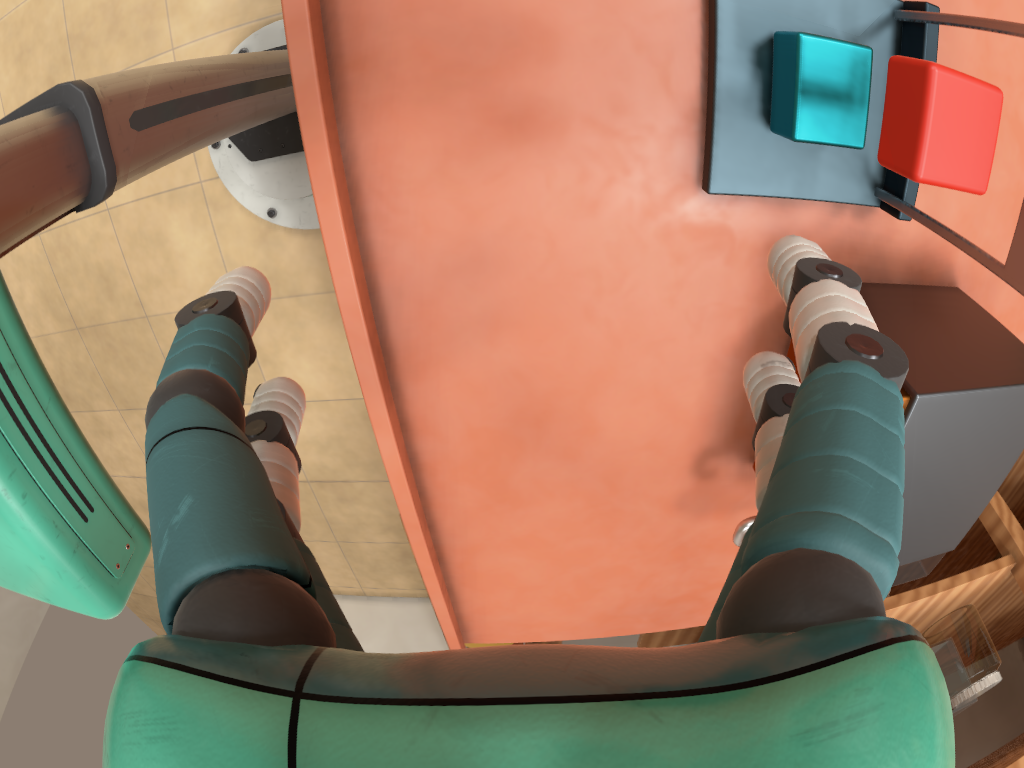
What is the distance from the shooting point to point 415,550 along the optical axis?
17.30 inches

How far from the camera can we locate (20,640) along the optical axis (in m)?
2.169

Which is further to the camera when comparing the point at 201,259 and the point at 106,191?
the point at 201,259

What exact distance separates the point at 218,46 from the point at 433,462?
3.531ft

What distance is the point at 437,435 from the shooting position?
1.277 feet

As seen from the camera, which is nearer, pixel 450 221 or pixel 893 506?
pixel 893 506

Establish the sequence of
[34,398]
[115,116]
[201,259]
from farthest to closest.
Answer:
[201,259], [115,116], [34,398]

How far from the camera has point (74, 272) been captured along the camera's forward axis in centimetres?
112.3

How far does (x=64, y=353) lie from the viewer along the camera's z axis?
1292 millimetres

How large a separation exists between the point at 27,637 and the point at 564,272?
453.7cm

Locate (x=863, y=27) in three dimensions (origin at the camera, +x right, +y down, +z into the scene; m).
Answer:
(0.202, -0.204, 0.195)

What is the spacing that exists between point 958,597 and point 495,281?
124.0 centimetres

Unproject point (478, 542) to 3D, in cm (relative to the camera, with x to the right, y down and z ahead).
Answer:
(-3.2, 15.0, 47.2)

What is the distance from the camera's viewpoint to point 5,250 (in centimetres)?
25.0

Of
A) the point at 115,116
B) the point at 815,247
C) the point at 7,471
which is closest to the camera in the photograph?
the point at 815,247

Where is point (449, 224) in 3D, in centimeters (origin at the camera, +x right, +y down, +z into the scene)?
(-3.7, -9.4, 29.1)

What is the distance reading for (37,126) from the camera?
233 mm

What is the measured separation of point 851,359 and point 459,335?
0.283 meters

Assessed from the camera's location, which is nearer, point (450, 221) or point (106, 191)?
point (450, 221)

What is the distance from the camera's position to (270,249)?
1133 mm

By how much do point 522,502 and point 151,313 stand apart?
1.346m

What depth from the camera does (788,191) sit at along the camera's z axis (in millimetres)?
261

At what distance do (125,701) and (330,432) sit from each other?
155.3cm
